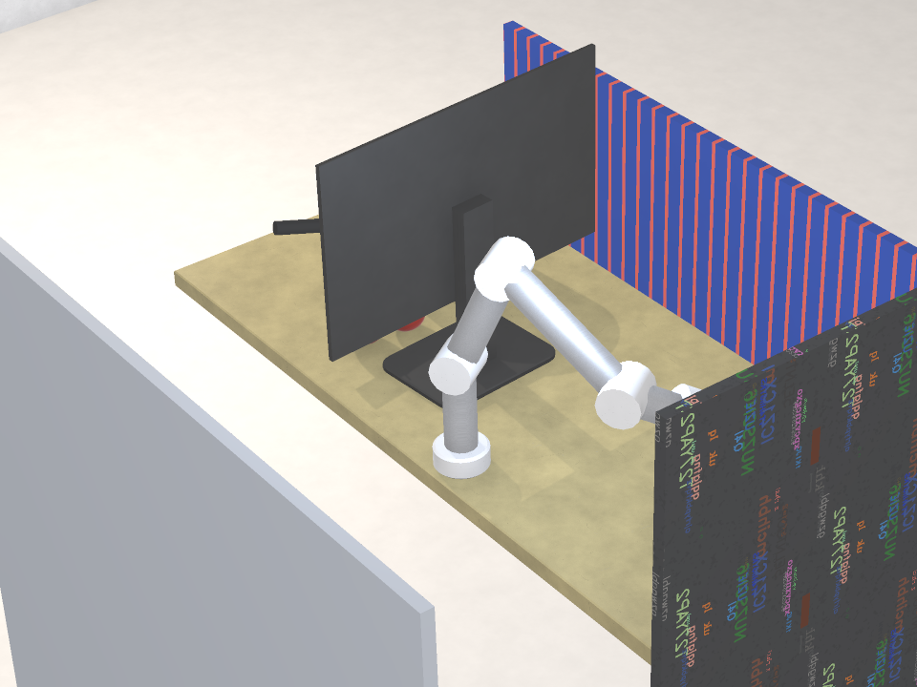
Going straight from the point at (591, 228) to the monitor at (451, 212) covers 0.31 m.
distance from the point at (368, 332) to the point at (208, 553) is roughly 0.44 m
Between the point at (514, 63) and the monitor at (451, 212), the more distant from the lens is the point at (514, 63).
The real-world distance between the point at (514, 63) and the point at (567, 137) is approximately 0.56 m.
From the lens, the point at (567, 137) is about 3.63 m away.
